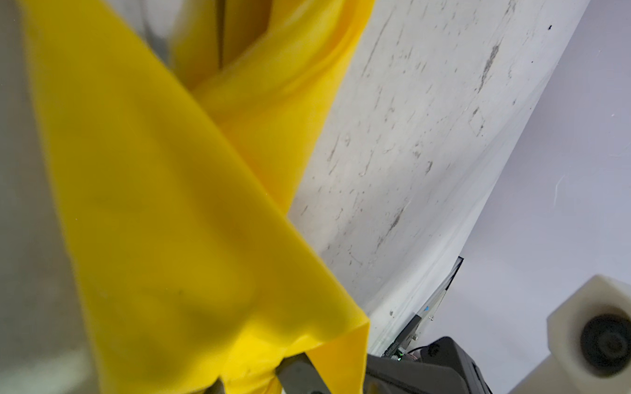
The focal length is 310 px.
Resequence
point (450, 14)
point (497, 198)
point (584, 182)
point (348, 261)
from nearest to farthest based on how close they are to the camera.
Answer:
point (450, 14) → point (348, 261) → point (584, 182) → point (497, 198)

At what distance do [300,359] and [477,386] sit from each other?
0.093 meters

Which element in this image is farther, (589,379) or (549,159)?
(549,159)

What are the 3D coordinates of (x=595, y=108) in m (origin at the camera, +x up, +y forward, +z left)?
(0.117, 0.488, -0.401)

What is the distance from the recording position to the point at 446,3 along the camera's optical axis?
0.131m

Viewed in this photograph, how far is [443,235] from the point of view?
36.9 centimetres

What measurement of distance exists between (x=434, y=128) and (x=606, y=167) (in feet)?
1.586

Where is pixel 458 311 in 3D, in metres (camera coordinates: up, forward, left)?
(-0.238, 0.699, -0.312)

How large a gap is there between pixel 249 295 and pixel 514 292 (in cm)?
68.9

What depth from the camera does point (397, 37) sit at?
11.3cm

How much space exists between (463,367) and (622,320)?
0.227ft

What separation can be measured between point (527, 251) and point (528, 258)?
0.013 m

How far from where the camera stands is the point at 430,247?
0.336 meters

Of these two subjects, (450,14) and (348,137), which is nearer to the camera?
(348,137)

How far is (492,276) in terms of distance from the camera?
0.637 m

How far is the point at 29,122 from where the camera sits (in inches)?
1.75

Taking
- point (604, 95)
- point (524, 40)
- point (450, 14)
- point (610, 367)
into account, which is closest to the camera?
point (610, 367)

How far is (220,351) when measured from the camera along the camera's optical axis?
7.7cm

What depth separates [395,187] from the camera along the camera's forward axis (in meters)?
0.175

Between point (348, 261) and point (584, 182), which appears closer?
point (348, 261)

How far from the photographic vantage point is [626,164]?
0.487 meters

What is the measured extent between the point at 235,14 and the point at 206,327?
0.210 ft

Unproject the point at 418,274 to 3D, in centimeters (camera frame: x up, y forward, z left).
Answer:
(-8.2, 35.3, -11.3)
